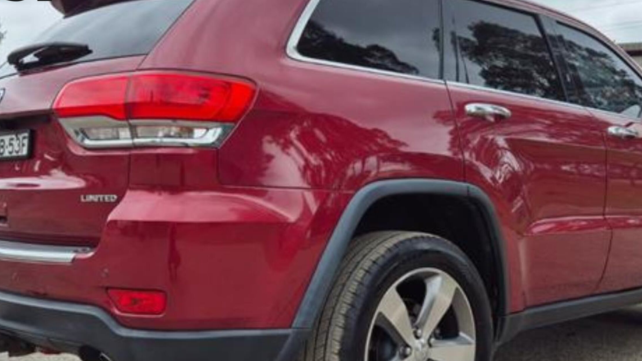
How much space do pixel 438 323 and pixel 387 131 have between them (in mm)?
713

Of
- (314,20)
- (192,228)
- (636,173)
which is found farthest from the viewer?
(636,173)

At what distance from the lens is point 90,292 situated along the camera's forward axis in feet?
6.89

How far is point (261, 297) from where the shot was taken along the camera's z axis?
2062 mm

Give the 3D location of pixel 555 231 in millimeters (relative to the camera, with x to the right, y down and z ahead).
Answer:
(979, 214, 2950)

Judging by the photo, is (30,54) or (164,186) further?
(30,54)

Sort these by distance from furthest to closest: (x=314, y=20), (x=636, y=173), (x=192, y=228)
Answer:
(x=636, y=173), (x=314, y=20), (x=192, y=228)

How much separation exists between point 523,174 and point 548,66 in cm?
71

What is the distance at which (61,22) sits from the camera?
2.98 m

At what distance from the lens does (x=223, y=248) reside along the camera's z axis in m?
2.00

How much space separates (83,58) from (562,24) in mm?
2267

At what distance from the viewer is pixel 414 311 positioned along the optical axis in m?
2.53

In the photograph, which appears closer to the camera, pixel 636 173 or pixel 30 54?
pixel 30 54

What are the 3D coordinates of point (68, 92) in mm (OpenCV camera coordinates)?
(-765, -268, 2230)

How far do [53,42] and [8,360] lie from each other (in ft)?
7.19

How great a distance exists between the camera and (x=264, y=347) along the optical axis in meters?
2.08

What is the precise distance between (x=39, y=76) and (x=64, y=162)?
0.39 m

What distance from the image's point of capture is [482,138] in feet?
8.83

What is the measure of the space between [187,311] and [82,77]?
2.62ft

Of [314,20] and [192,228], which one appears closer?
[192,228]

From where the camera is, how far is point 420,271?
2418 millimetres

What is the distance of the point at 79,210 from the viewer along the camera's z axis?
86.3 inches

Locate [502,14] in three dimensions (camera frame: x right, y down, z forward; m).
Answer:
(0.80, -0.73, 3.14)
